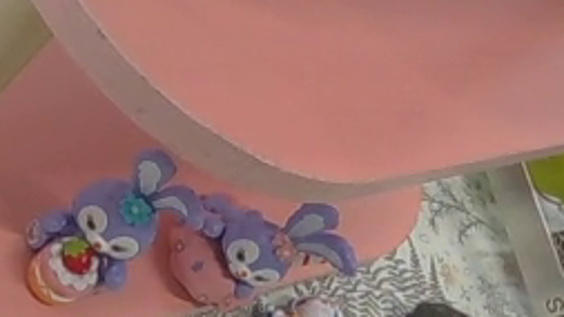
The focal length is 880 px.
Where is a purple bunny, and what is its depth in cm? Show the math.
Position in the image: (117, 210)
Edges: (90, 186), (135, 254)
Size in pixels = √((135 - 90)² + (254 - 186)²) = 82 px
Real size ≈ 3.4 cm
Depth = focal length · real size / size in pixels = 880 · 3.4 / 82 = 36.5 cm
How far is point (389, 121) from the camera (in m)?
0.28
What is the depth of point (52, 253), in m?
0.36
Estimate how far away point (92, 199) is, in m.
0.36
